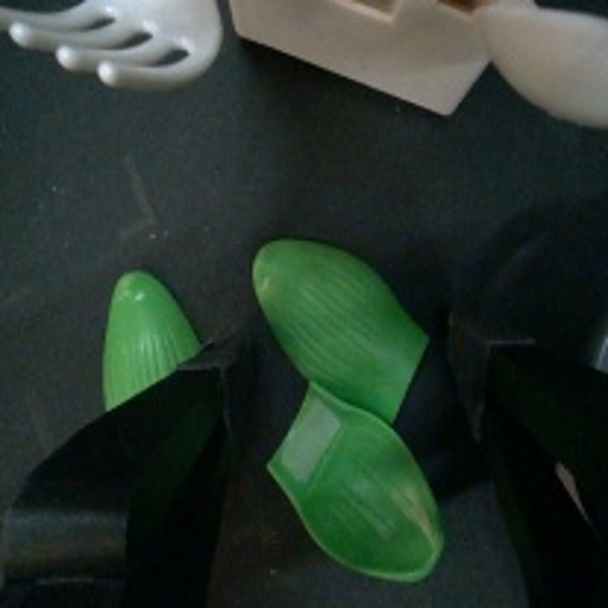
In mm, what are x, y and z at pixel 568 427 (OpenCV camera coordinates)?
(49, 17, 83)

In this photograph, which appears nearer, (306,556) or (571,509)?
(571,509)

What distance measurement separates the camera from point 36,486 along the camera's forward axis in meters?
0.076

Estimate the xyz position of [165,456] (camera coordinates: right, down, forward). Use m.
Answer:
(-0.024, 0.020, 0.084)

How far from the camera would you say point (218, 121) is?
0.152 meters

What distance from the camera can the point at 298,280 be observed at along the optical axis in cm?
14.3

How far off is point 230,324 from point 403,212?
0.206 feet

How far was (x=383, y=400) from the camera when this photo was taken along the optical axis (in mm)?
144

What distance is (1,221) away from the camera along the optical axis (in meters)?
0.151

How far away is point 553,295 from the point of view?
0.150m

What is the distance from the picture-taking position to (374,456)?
5.57 inches

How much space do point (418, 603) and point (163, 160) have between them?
0.135 metres

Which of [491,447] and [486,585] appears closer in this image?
[491,447]

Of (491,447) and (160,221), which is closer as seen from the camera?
(491,447)

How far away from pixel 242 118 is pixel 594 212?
0.401 feet

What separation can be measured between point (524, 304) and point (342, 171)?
0.069 m

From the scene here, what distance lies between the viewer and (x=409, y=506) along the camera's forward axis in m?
0.141

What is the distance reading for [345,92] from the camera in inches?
5.99

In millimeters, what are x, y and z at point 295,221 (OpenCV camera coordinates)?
(-3, -20, 151)

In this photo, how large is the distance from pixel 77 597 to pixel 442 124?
0.138 meters

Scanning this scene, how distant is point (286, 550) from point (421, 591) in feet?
0.146
